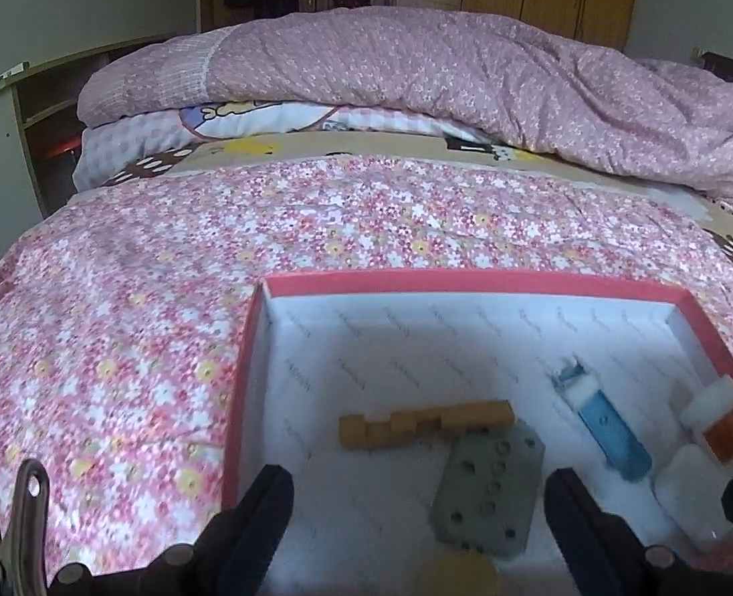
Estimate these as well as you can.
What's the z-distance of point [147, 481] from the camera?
158 millimeters
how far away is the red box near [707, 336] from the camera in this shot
200 millimeters
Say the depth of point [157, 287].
259 millimeters
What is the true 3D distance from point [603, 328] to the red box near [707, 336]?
77 millimeters
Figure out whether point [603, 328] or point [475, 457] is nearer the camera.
Point [475, 457]
